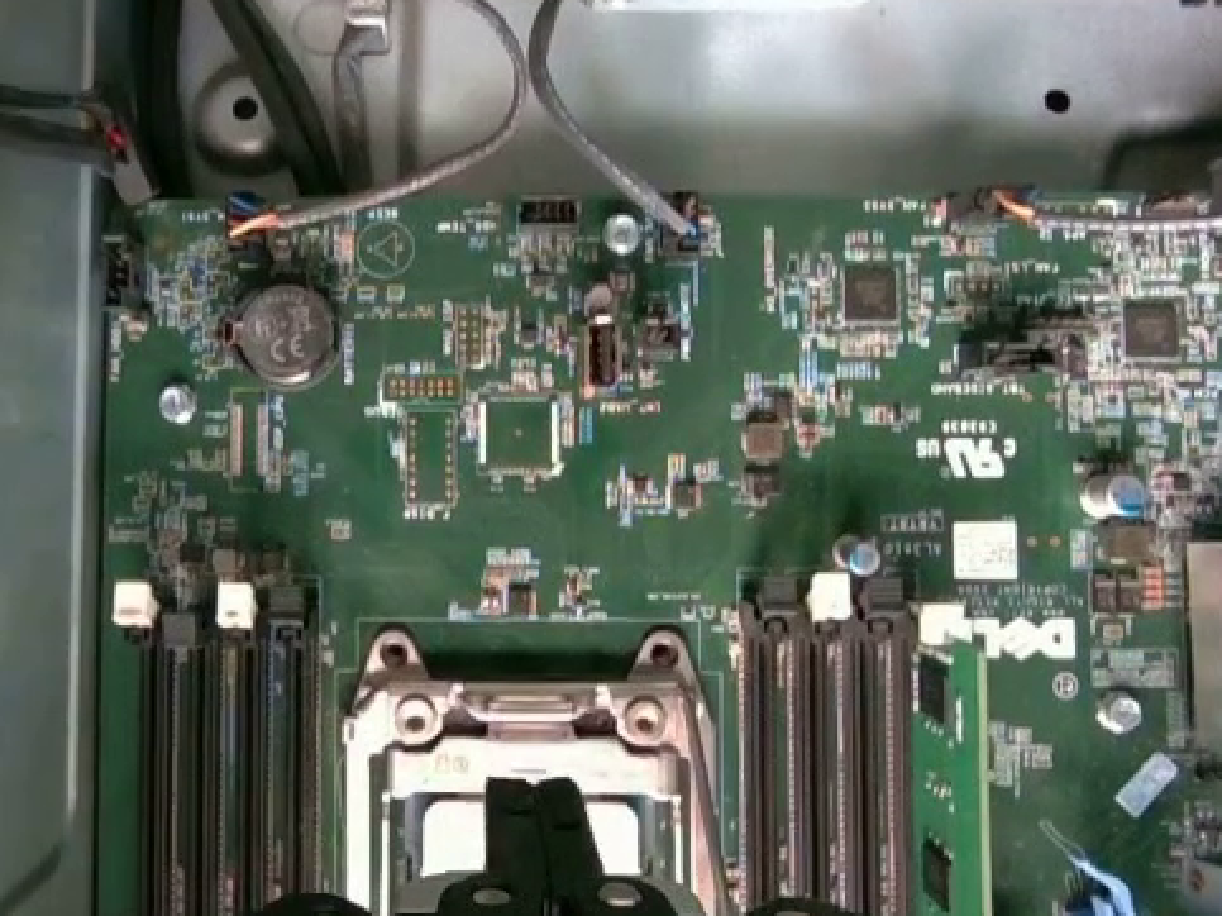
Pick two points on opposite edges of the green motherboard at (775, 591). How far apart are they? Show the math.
Physical size ≈ 22.6 cm
Endpoints: (106, 582), (1188, 597)
Size in the image = √((1188 - 106)² + (597 - 582)²) = 1082 px
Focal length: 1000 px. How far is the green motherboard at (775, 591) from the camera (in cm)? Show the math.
Depth = focal length · physical size / size in the image = 1000 · 22.6 / 1082 = 20.9 cm
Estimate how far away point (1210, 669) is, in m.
0.196
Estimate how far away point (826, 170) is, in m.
0.226
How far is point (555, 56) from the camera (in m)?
0.230
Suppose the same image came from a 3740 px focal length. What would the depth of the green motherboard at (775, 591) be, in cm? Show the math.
Depth = focal length · physical size / size in the image = 3740 · 22.6 / 1082 = 78.1 cm
